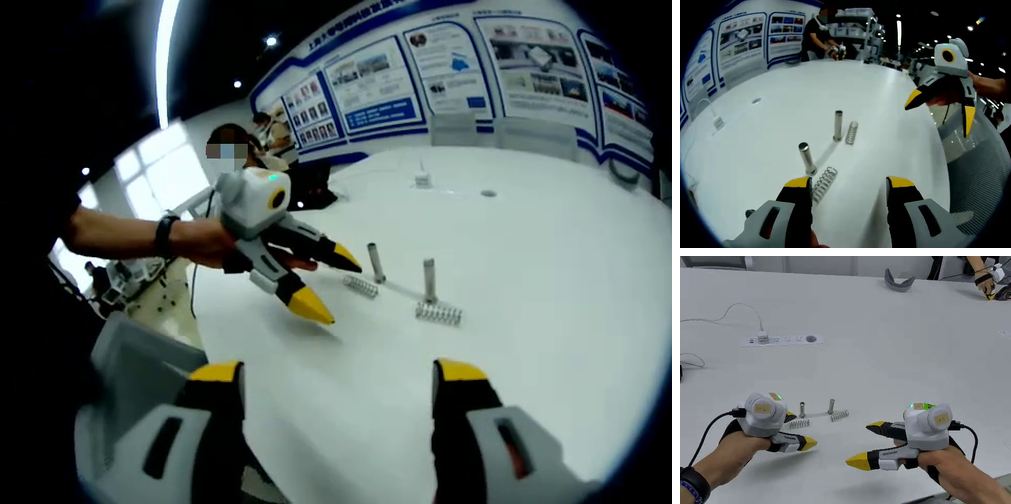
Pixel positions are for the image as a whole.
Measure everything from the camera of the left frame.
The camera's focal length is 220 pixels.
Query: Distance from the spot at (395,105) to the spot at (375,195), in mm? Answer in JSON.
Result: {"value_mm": 2083}
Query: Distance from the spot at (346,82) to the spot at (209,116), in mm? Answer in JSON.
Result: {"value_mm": 2994}
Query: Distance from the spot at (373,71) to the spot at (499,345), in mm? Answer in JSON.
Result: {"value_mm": 2692}
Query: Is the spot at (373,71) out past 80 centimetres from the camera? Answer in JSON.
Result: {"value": true}
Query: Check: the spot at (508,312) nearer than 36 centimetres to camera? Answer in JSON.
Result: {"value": true}
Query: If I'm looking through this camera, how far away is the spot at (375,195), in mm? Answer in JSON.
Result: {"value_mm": 568}
